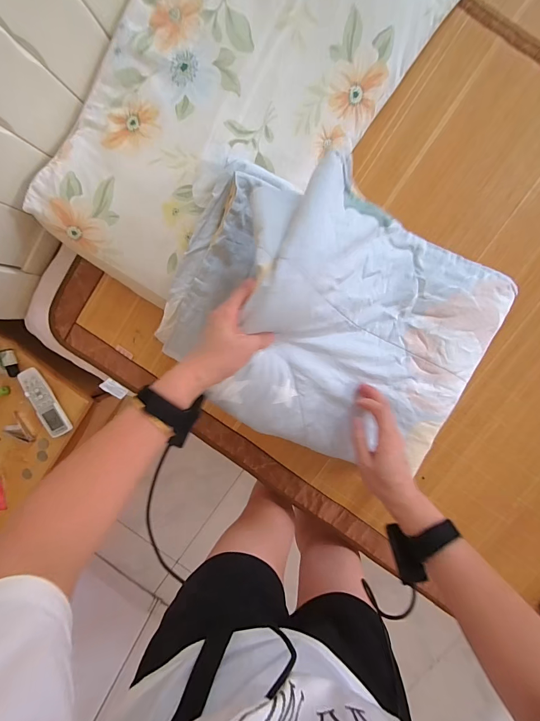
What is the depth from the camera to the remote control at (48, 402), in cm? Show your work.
Edge pixels: (24, 370), (63, 435)
Actual size parallel to the image plane ≈ 16.5 cm
Apparent size = sqrt((63 - 24)^2 + (435 - 370)^2) = 76 px
Focal length ≈ 330 px
Depth = focal length * actual size / apparent size = 330 * 16.5 / 76 = 71.6 cm
